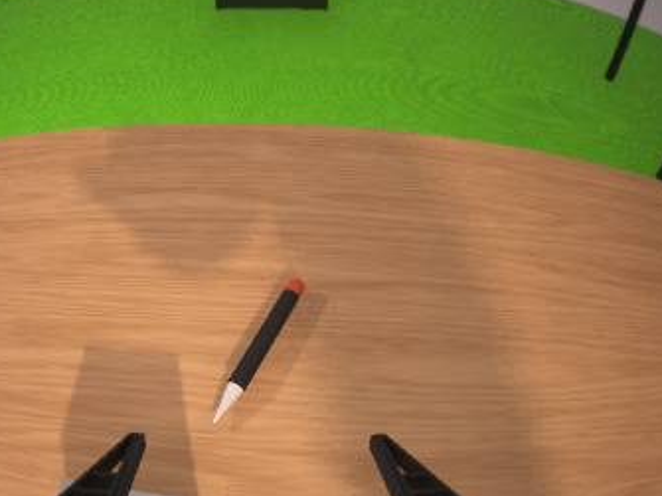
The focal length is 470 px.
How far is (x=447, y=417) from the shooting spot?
0.242 metres

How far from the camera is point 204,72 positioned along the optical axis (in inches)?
85.59

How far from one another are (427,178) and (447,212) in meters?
0.036

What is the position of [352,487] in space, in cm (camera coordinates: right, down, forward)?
(1.5, 11.7, 21.2)

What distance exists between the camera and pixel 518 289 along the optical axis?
12.02 inches

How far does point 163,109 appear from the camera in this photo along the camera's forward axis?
1.944 metres

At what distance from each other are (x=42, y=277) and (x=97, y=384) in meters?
0.095

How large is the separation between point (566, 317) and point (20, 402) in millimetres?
352

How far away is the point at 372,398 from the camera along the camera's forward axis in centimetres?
24.4

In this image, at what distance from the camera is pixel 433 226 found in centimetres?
33.2

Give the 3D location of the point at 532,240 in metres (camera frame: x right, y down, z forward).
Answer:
(0.154, -0.010, 0.337)

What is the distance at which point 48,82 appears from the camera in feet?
6.964

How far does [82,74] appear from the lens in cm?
216.6

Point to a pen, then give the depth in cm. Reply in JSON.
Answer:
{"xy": [261, 344], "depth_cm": 24.6}

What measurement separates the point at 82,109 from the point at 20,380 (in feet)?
6.922
